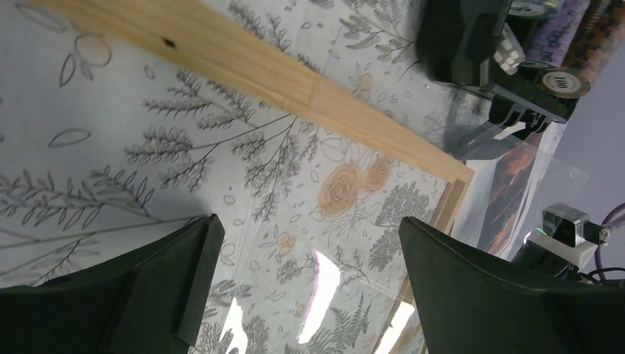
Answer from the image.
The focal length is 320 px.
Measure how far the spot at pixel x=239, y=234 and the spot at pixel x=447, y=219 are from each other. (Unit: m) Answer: 0.261 m
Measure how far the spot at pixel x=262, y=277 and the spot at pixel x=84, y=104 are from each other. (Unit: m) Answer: 0.129 m
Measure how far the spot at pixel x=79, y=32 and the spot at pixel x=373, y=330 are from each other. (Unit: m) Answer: 0.353 m
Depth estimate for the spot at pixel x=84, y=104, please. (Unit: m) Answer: 0.102 m
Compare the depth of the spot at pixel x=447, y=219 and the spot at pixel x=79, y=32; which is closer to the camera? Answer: the spot at pixel x=79, y=32
